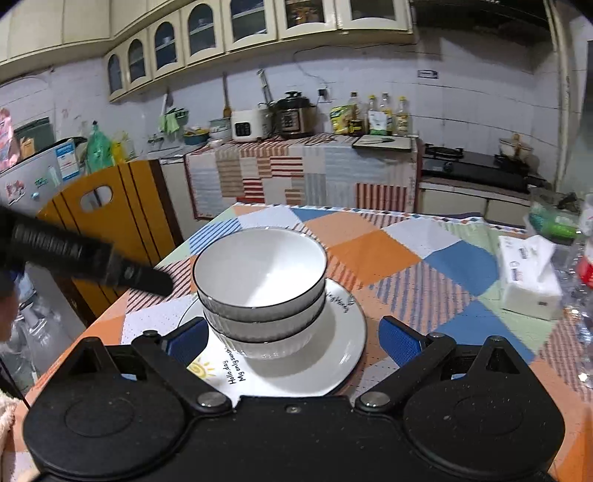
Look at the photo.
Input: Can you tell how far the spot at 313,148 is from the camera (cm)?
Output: About 128.3 cm.
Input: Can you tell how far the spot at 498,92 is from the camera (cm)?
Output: About 100.3 cm.
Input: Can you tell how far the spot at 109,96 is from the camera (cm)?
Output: About 176.7 cm.
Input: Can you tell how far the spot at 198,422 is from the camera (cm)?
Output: About 5.0 cm.
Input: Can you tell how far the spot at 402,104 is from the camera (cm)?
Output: About 132.2 cm.
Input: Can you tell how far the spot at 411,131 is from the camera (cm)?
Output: About 139.8 cm.
